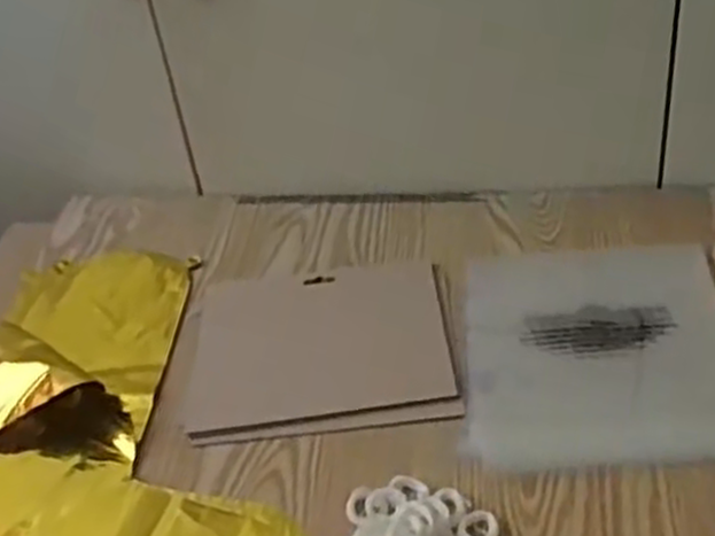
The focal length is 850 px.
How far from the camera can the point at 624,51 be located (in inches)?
28.95

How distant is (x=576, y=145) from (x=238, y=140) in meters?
0.33

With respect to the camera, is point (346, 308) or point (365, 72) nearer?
point (346, 308)

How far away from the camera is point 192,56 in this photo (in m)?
0.81

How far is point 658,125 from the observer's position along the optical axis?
790 millimetres

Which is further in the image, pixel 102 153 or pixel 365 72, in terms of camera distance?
pixel 102 153

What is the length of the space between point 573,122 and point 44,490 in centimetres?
53.3

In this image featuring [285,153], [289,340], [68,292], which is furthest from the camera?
[285,153]

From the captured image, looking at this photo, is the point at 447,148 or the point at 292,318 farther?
the point at 447,148

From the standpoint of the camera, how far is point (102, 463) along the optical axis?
2.018 ft

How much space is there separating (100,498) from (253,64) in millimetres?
417

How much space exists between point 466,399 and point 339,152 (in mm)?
330

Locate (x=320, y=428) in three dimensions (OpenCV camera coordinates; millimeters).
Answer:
(-25, 115, 624)

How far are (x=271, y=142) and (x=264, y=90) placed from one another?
54 mm

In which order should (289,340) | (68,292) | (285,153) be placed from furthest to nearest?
(285,153) → (68,292) → (289,340)

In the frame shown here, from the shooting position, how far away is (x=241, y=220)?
84.5 cm

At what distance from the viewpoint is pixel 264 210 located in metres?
0.86

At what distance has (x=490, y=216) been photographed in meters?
0.81

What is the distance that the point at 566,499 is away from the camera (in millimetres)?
541

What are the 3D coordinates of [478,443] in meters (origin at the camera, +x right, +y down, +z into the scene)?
(0.085, 0.122, 0.591)

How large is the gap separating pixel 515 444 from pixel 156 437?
9.98 inches

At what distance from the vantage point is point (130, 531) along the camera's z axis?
56.3cm

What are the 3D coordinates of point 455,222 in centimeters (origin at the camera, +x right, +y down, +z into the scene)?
(9.5, -4.5, 81.2)
